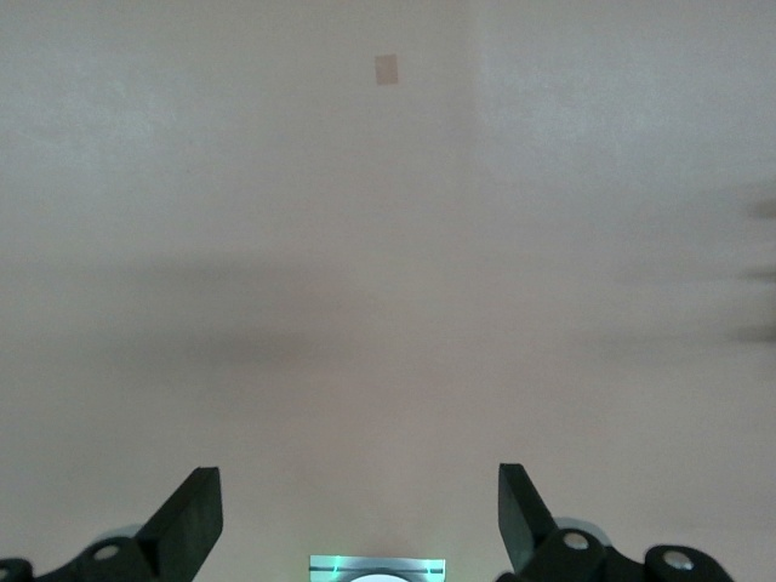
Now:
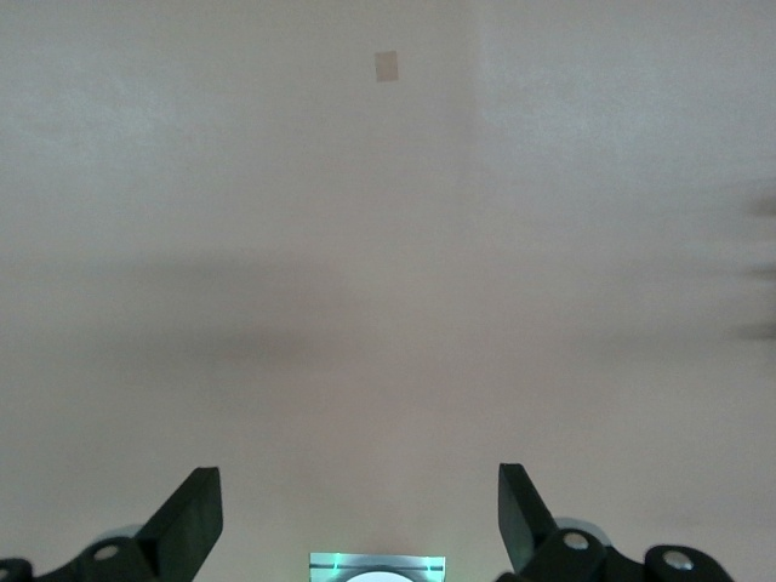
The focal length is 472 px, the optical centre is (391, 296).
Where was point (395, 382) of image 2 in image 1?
[395, 384]
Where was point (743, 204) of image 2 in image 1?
[742, 206]
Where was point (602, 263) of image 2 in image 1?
[601, 266]
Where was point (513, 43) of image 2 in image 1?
[512, 46]
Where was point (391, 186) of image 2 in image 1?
[390, 188]
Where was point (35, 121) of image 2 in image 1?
[37, 125]
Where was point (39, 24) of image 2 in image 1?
[41, 28]
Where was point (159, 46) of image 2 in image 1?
[160, 50]
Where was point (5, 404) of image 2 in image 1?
[5, 406]
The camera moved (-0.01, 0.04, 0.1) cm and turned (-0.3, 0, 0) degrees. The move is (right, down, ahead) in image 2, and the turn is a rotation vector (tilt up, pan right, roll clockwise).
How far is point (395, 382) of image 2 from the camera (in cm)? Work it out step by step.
Match in image 1: (395, 384)
Lens distortion: small
Without the rotation = (395, 384) rotated by (0.3, 0, 0) degrees = (395, 381)
Shift in y = 381 − 382 = -1 px, too small to triangulate
Depth ≈ 59.8 cm
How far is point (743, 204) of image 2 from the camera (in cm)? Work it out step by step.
Match in image 1: (742, 206)
Lens distortion: small
Without the rotation = (742, 206) rotated by (0.3, 0, 0) degrees = (742, 203)
Shift in x = 742 − 743 = -1 px, too small to triangulate
Depth ≈ 53.9 cm
